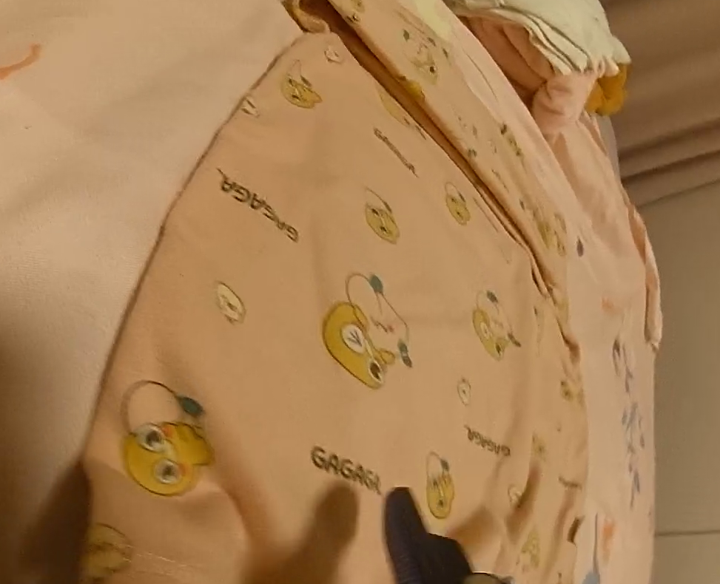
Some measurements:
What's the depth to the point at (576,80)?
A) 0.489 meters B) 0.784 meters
A
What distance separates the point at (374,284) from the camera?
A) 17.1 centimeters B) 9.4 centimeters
A
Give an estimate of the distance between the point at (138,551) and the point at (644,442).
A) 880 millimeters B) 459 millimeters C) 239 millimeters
A
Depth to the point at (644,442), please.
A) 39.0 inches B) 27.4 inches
B
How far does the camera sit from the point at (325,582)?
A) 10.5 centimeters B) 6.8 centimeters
A
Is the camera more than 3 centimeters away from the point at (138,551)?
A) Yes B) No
A
